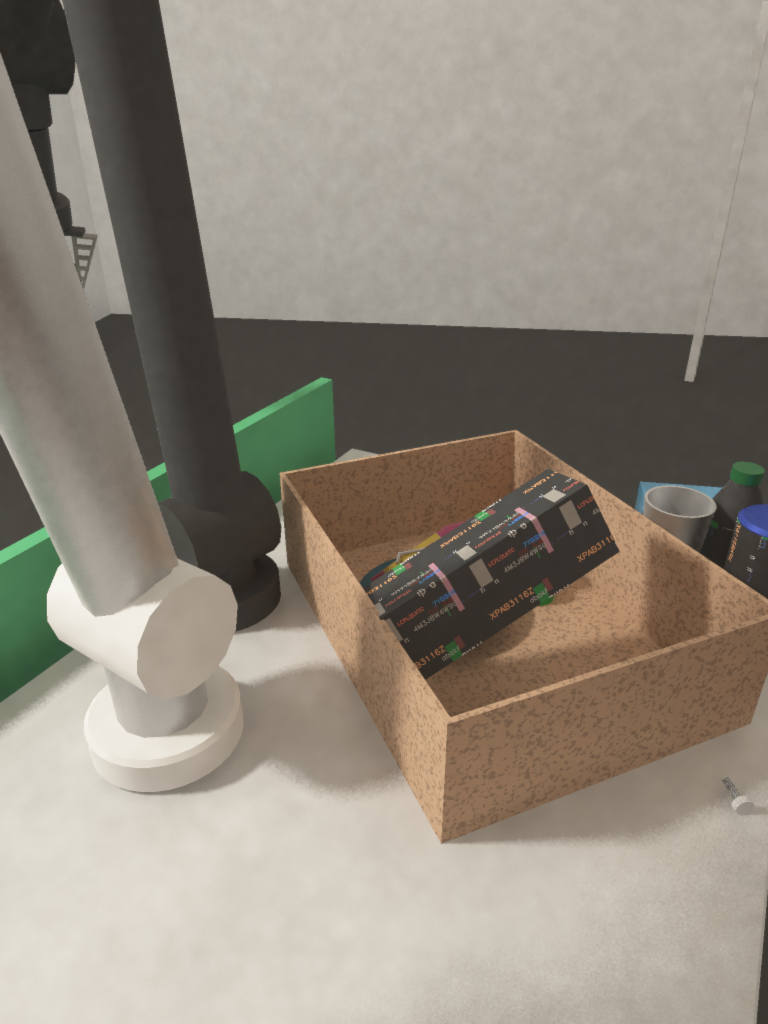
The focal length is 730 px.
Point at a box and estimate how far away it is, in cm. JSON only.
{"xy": [492, 569], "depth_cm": 57.9}
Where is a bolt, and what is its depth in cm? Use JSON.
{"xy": [739, 800], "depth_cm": 54.6}
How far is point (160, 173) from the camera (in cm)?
57.9
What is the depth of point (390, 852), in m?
0.53
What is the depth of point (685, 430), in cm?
282.4
